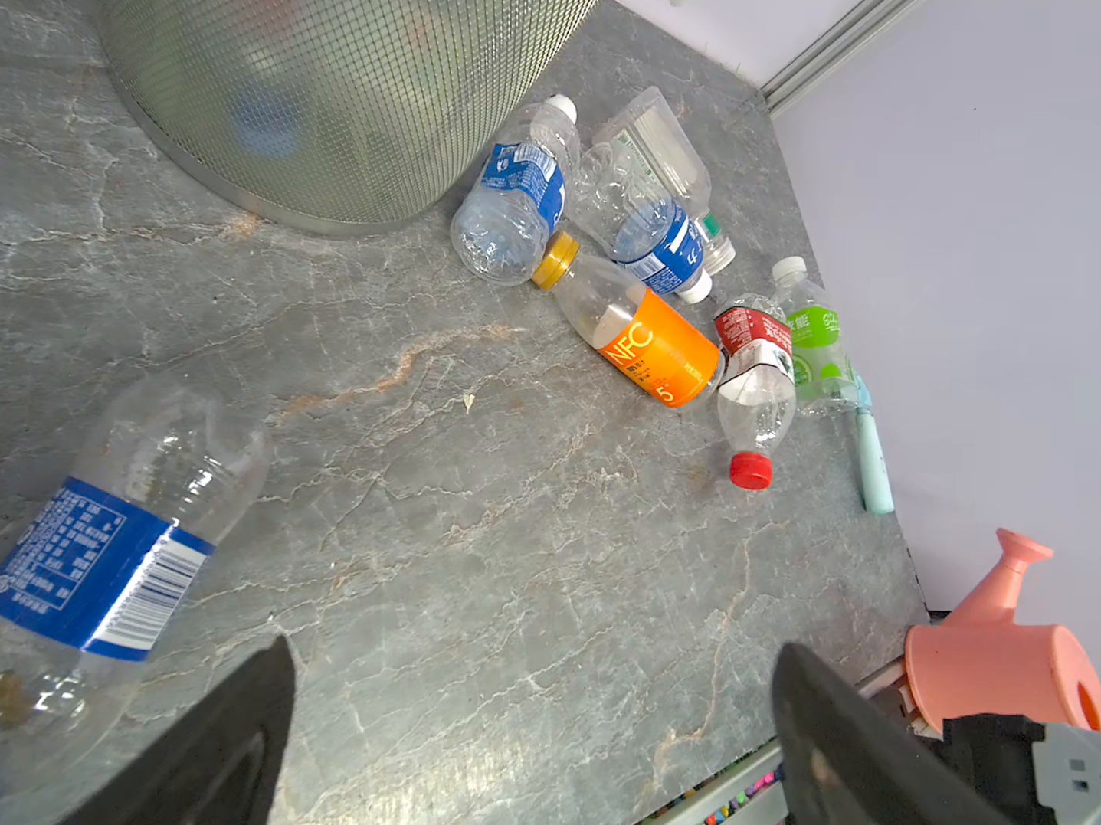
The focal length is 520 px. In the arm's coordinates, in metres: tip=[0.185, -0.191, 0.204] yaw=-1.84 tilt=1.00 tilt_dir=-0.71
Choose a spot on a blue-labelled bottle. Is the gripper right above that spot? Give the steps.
Blue-labelled bottle: at (37, 666)
Where the gripper would land: (282, 648)
Error right in the image ≈ -0.082 m
Error up in the image ≈ -0.001 m
Image right, in the arm's axes = (cos(yaw), sin(yaw)) = (cos(-1.84), sin(-1.84)) = (-0.266, -0.964)
Image up, in the arm's axes = (-sin(yaw), cos(yaw)) = (0.964, -0.266)
Move = error right × image right + error up × image up = -0.082 × (-0.266, -0.964) + (-0.001) × (0.964, -0.266) = (0.021, 0.079) m
Goal = tip + move = (0.185, -0.191) + (0.021, 0.079) = (0.206, -0.112) m
Distance to move = √(0.021² + 0.079²) = 0.082 m
Lined up (within 0.02 m)? 0.082 ≥ 0.02, so no
